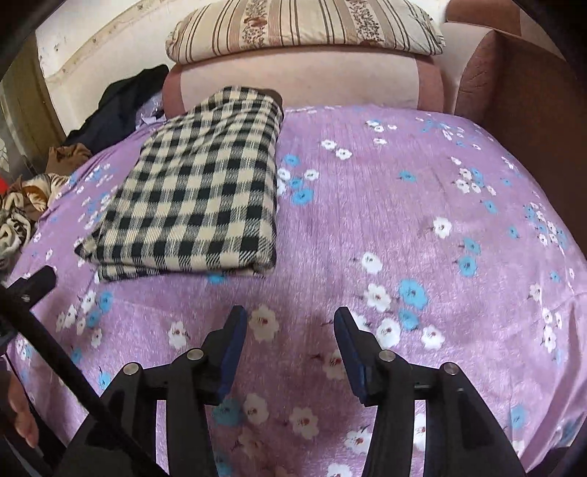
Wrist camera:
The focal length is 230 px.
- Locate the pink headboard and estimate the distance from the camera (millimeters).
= (301,80), 436 mm
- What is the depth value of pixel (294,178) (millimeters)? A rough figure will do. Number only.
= 267
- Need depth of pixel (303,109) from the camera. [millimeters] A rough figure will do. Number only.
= 437
